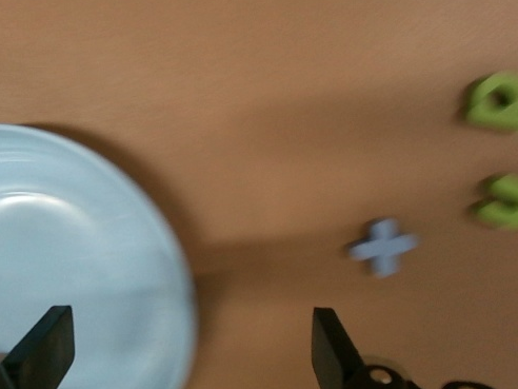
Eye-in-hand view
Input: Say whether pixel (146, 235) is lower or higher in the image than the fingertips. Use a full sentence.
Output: Pixel (146, 235) is higher in the image.
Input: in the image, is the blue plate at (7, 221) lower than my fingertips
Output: No.
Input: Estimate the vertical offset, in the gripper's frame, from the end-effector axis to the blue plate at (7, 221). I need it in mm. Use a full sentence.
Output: Viewed through the wrist-mounted camera, the blue plate is displaced vertically from the gripper's boresight by 31 millimeters up.
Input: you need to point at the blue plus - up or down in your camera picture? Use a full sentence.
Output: To point right at the blue plus, the image-frame shift for the gripper is up.
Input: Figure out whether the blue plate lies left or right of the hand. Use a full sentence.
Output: To reach the blue plate, the hand has to go left.
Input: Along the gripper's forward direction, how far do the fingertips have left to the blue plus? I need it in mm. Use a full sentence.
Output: In the gripper's forward direction, the gap from the tips to the blue plus measures 50 millimeters.
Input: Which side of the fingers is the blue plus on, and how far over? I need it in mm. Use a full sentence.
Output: The TCP must translate sideways to align with the blue plus, by 97 millimeters to the right.
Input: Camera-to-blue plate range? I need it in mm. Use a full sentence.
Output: The range from the camera to the blue plate is 229 millimeters.
